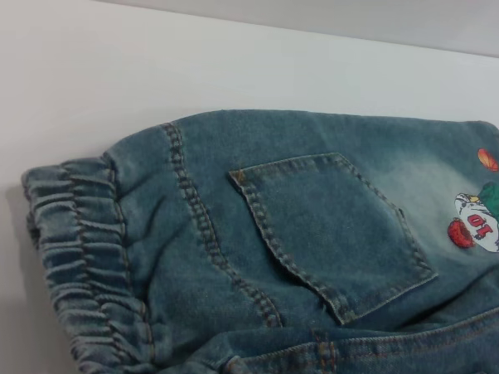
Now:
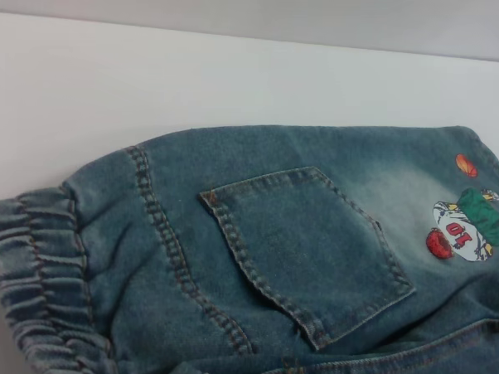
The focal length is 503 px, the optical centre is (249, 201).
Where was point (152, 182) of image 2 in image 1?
[184, 158]
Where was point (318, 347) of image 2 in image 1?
[343, 322]
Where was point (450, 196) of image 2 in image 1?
[471, 188]
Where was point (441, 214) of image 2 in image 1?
[462, 205]
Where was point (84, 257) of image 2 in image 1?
[122, 225]
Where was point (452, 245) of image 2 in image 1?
[474, 236]
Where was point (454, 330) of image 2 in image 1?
[476, 314]
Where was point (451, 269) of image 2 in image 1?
[472, 257]
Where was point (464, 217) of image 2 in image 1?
[485, 210]
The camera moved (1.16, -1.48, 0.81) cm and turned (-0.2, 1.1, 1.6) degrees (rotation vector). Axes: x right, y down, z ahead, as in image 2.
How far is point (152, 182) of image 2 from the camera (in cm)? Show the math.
In image 1: (184, 158)
Lens distortion: small
Without the rotation = (184, 158) rotated by (0.2, -1.1, -1.6) degrees = (173, 158)
Shift in y = 158 - 182 = -24 px
Pixels from centre = 158 - 201 = -43 px
Depth = (focal length × move down - pixels from centre × move ahead) / shift = (503 × (-1.48) - (-43) × 0.81) / (-24) = (-744.44 - (-34.83)) / (-24) = -709.61 / (-24) = 29.6 cm
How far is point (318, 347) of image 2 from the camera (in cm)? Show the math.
In image 1: (343, 322)
Lens distortion: small
Without the rotation = (343, 322) rotated by (0.2, -1.1, -1.6) degrees = (336, 317)
Shift in y = 317 - 347 = -30 px
Pixels from centre = 317 - 201 = 116 px
Depth = (focal length × move down - pixels from centre × move ahead) / shift = (503 × (-1.48) - 116 × 0.81) / (-30) = (-744.44 - 93.96) / (-30) = -838.4 / (-30) = 27.9 cm
